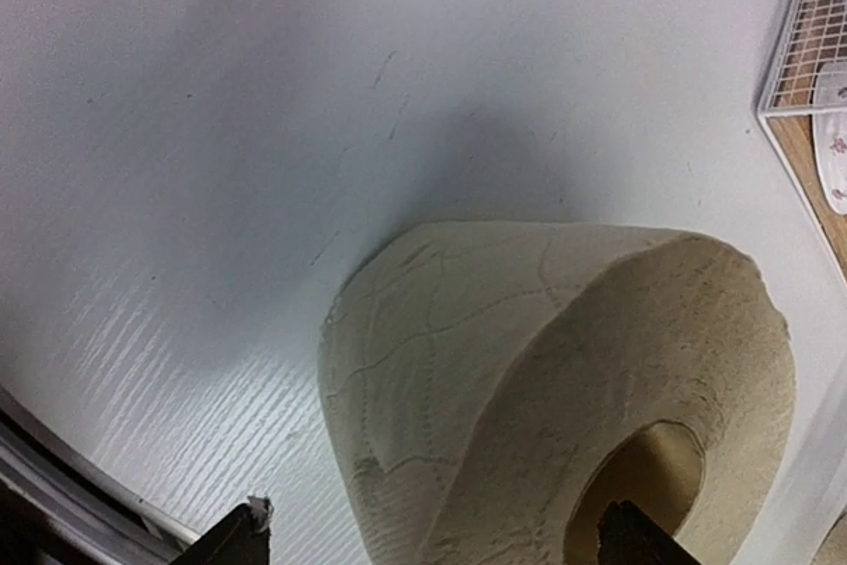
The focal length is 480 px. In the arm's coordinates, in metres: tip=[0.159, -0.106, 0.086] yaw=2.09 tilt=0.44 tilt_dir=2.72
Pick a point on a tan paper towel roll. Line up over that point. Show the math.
Tan paper towel roll: pixel (503, 361)
Where the gripper would land: (434, 534)
Error right in the image ≈ 0.006 m
Error up in the image ≈ 0.044 m
Image right, in the arm's axes = (cos(yaw), sin(yaw)) = (cos(2.09), sin(2.09)) = (-0.496, 0.868)
Image up, in the arm's axes = (-sin(yaw), cos(yaw)) = (-0.868, -0.496)
Move = error right × image right + error up × image up = 0.006 × (-0.496, 0.868) + 0.044 × (-0.868, -0.496) = (-0.041, -0.017) m
Target = tip + move = (0.159, -0.106) + (-0.041, -0.017) = (0.118, -0.123) m
Length of the move = √((-0.041)² + (-0.017)²) = 0.044 m
Lined up before the move (within 0.02 m)? 0.044 ≥ 0.02, so no
